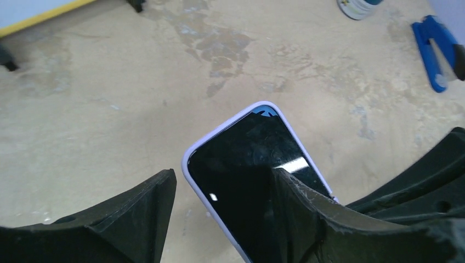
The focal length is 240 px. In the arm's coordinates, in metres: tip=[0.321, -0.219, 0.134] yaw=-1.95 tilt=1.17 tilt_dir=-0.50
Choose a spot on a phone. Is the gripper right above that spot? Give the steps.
Phone: at (250, 159)
Spot straight below the gripper: (223, 173)
Gap right in the picture ≈ 0.015 m
Gap up in the picture ≈ 0.009 m
Picture right, in the arm's axes = (cos(yaw), sin(yaw)) = (cos(-1.95), sin(-1.95)) = (-0.370, -0.929)
Picture up, in the arm's axes = (-sin(yaw), cos(yaw)) = (0.929, -0.370)
Move = gap right × picture right + gap up × picture up = 0.015 × (-0.370, -0.929) + 0.009 × (0.929, -0.370) = (0.003, -0.017) m
Target = tip + move = (0.321, -0.219) + (0.003, -0.017) = (0.324, -0.236) m
Distance to move = √(0.003² + (-0.017)²) = 0.017 m
Lined up (within 0.02 m)? 0.017 < 0.02, so yes
